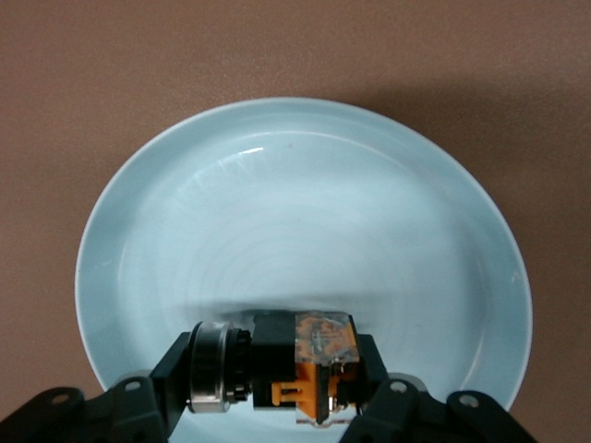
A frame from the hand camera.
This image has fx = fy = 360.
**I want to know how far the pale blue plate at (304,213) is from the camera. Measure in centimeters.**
approx. 14.5 centimeters

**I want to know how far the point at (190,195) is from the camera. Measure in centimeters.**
approx. 14.9 centimeters

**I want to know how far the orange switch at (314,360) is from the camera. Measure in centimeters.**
approx. 12.4 centimeters

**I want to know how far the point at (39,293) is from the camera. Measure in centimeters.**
approx. 17.9 centimeters

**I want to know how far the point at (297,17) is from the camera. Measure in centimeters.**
approx. 13.1 centimeters

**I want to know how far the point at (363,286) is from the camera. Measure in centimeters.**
approx. 15.0 centimeters

